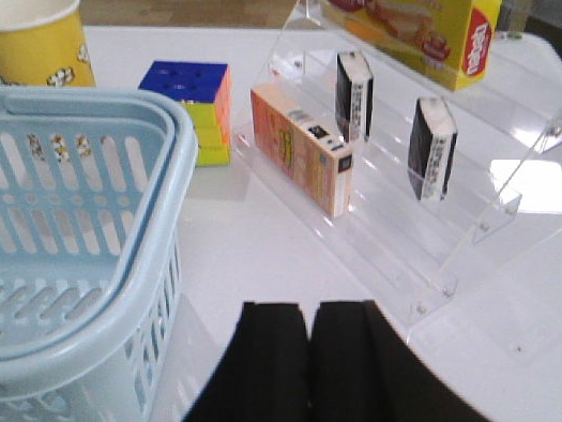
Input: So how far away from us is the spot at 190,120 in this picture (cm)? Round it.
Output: Roughly 36 cm.
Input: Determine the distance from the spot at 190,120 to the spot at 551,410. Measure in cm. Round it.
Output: Roughly 34 cm.
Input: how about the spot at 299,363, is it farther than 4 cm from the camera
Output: Yes.
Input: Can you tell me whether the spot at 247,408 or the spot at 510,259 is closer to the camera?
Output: The spot at 247,408.
